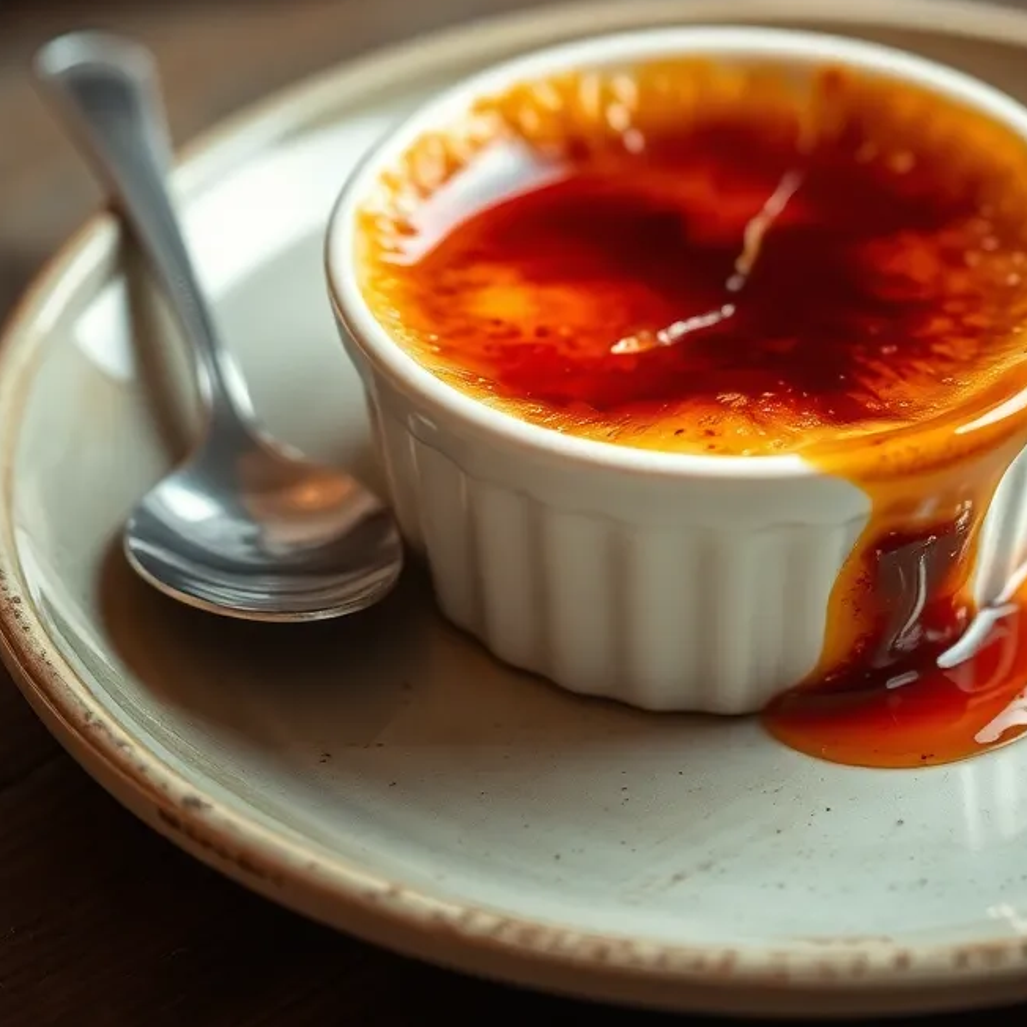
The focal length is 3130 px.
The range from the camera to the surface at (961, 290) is 35.5 cm.
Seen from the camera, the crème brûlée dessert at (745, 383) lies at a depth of 33.9 cm.
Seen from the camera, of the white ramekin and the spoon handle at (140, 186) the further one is the spoon handle.
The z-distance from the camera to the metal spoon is 35.7 cm.
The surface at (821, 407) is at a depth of 33.6 cm.
